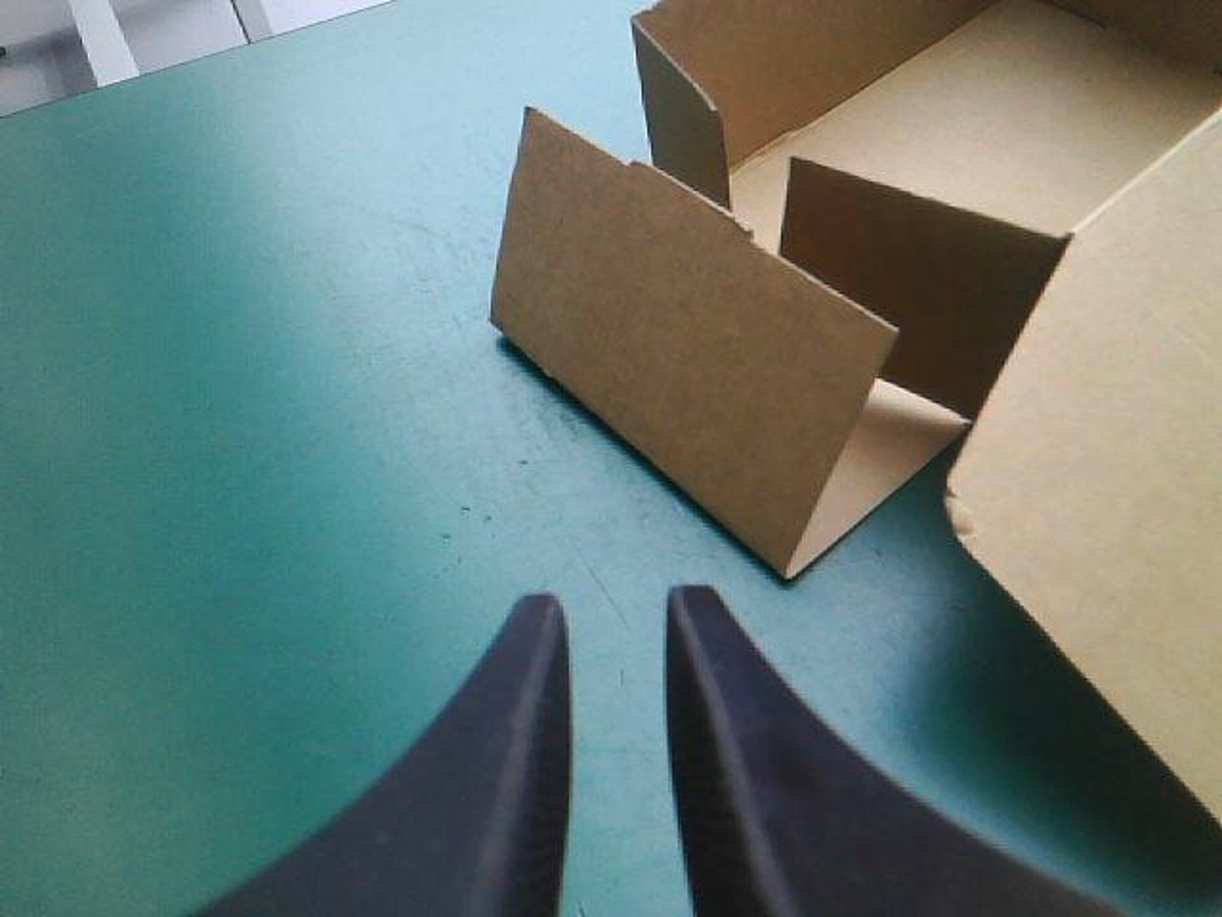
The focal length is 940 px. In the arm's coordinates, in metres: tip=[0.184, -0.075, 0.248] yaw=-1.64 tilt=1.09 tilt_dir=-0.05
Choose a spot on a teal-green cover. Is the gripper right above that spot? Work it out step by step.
Teal-green cover: pixel (231, 480)
Going straight down, the gripper lands: below the picture
Offset right in the picture ~ -0.161 m
Offset up in the picture ~ 0.184 m
Picture right, in the arm's axes = (cos(yaw), sin(yaw)) = (cos(-1.64), sin(-1.64)) = (-0.069, -0.998)
Picture up, in the arm's axes = (-sin(yaw), cos(yaw)) = (0.998, -0.069)
Move = offset right * picture right + offset up * picture up = -0.161 * (-0.069, -0.998) + 0.184 * (0.998, -0.069) = (0.195, 0.148) m
New position = tip + move = (0.184, -0.075) + (0.195, 0.148) = (0.379, 0.073) m
Length of the move = sqrt(0.195**2 + 0.148**2) = 0.245 m
Lined up (within 0.02 m)? 0.245 >= 0.02, so no
